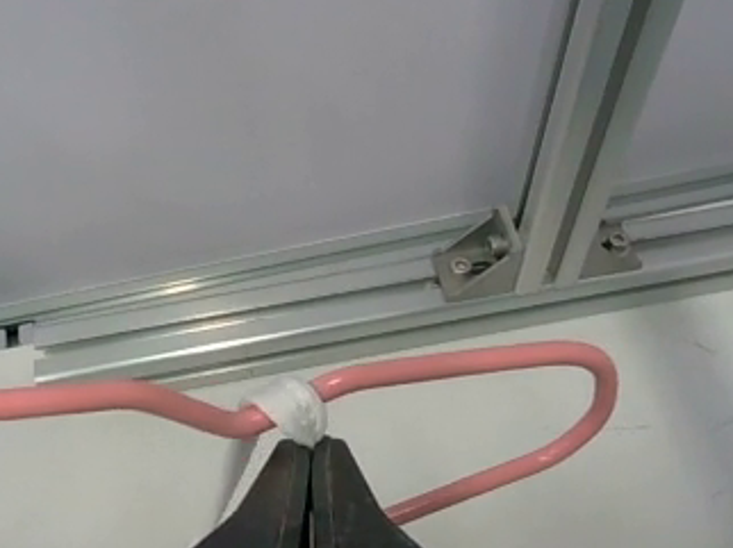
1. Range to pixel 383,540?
0.097m
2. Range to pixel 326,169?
0.585m
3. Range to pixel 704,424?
0.523m
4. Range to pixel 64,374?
0.489m
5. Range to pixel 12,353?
0.541m
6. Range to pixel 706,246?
0.555m
